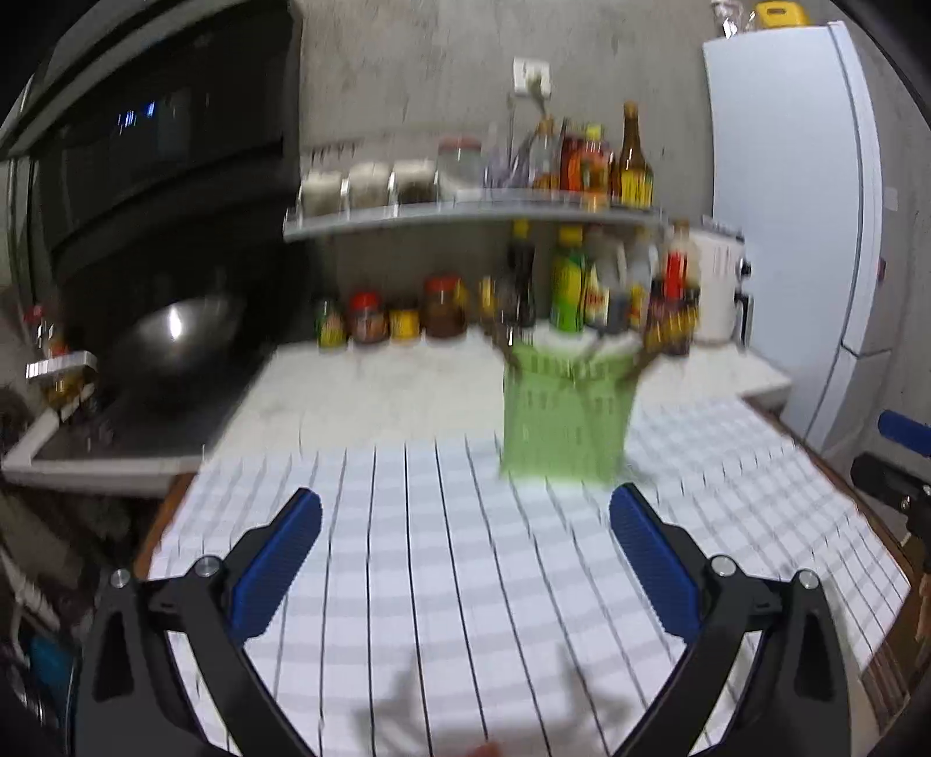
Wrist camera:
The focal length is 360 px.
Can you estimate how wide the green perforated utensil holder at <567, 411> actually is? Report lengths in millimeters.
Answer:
132
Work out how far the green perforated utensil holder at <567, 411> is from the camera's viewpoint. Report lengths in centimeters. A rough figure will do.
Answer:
35
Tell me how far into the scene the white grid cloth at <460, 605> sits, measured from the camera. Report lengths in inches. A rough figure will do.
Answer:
11
